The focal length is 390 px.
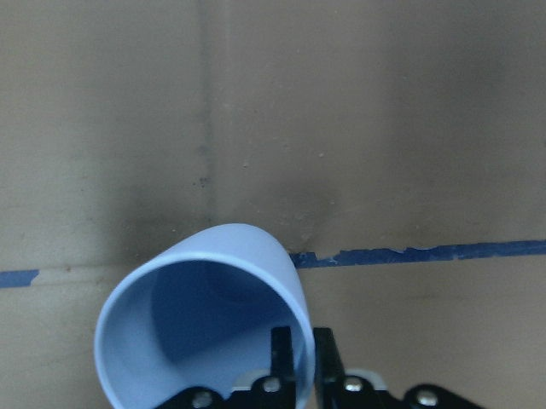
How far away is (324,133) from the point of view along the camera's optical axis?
24.1 cm

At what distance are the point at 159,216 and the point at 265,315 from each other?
0.087 m

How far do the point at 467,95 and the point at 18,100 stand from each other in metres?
0.267

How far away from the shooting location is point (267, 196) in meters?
0.243

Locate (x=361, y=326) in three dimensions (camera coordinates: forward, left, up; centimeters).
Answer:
(25.9, -5.6, -8.1)

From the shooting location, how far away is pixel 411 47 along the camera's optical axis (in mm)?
239

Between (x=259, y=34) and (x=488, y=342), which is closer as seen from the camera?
(x=259, y=34)

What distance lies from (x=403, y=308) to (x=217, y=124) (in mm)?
169

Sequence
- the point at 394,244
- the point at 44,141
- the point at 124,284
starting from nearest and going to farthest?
the point at 124,284 < the point at 44,141 < the point at 394,244

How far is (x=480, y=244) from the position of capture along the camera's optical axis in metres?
0.260

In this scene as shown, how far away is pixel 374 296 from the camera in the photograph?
0.257 m

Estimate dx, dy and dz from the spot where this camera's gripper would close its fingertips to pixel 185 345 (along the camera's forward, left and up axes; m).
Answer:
(0.037, 0.057, -0.012)

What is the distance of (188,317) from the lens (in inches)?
8.41

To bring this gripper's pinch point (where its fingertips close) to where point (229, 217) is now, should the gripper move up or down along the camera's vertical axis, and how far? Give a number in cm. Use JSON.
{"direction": "up", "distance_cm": 5.0}

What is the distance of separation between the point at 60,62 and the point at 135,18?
0.049m

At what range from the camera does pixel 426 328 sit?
0.865 ft

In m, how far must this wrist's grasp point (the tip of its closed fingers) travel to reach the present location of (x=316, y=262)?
0.094

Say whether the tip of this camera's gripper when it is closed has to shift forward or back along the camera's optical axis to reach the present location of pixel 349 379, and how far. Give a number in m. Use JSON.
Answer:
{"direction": "back", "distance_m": 0.046}

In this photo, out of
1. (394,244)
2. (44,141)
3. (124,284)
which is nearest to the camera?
(124,284)

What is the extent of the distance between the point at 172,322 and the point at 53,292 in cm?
9.0

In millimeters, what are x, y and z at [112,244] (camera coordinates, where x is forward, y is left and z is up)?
(238, 99, -25)

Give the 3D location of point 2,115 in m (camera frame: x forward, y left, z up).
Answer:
(0.223, 0.155, 0.050)

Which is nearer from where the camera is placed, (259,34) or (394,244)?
(259,34)

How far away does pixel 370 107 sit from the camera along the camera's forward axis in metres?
0.242

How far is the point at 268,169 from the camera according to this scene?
241 millimetres

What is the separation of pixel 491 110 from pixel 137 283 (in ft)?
0.757
